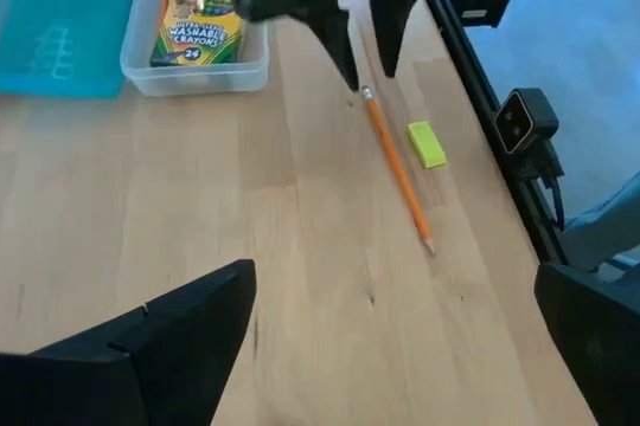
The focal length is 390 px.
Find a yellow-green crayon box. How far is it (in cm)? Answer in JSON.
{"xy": [199, 36], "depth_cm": 36.3}
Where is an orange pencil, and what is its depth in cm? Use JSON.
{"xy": [395, 161], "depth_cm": 35.0}
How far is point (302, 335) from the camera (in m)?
0.276
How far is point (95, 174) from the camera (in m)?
0.326
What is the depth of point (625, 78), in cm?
165.2
